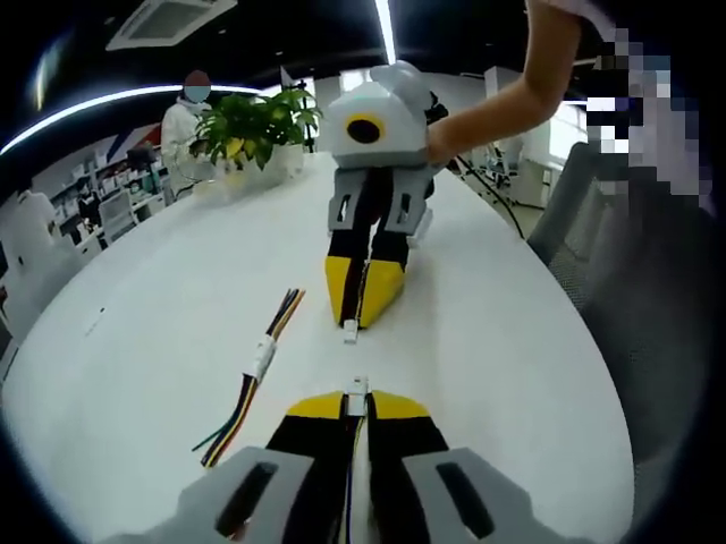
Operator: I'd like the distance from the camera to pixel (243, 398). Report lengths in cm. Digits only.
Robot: 12.1
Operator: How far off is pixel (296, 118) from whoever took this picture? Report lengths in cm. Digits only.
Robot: 54.5
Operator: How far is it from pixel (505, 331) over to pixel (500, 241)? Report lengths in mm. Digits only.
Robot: 161
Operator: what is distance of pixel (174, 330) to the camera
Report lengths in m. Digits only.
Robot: 0.170
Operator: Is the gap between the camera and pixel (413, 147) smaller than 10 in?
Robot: Yes
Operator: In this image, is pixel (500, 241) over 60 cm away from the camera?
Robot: No
